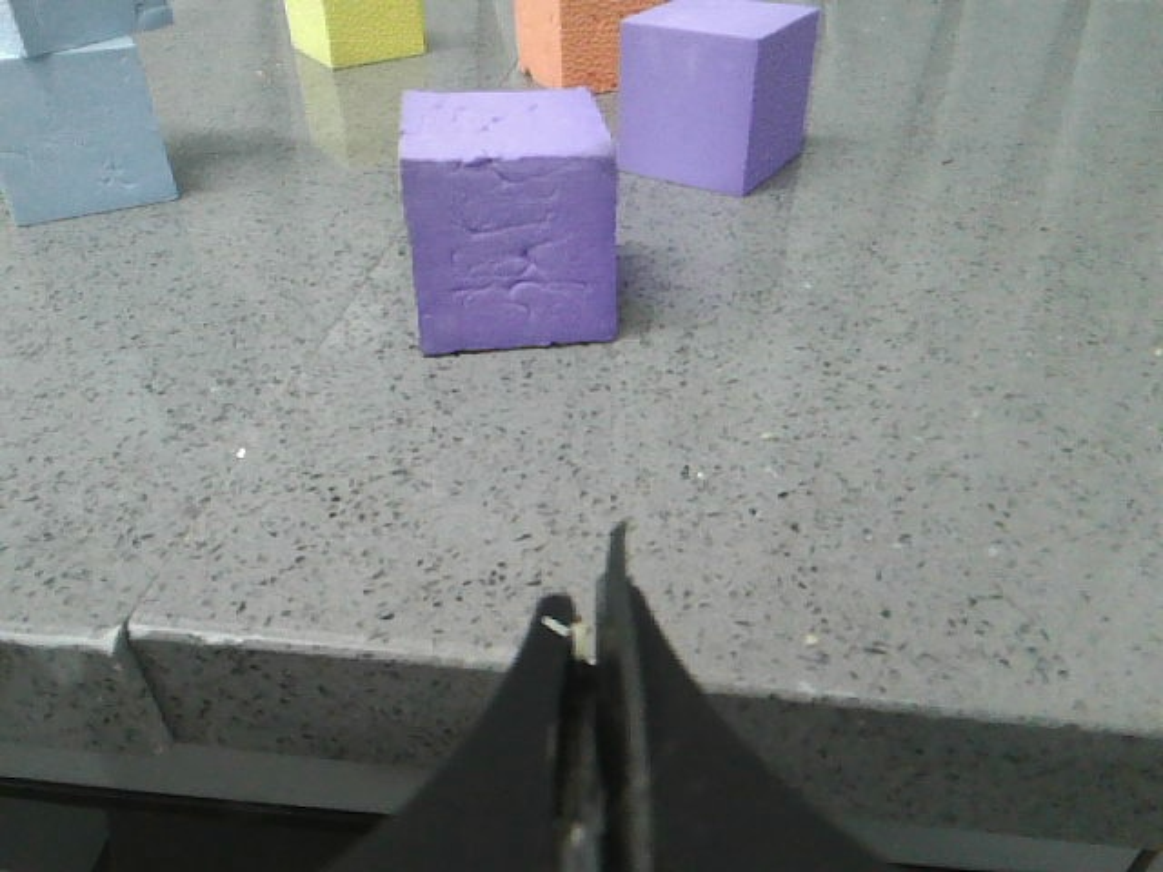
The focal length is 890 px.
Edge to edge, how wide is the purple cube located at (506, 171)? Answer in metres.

approximately 0.057 m

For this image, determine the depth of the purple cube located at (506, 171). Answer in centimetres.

approximately 23.7 cm

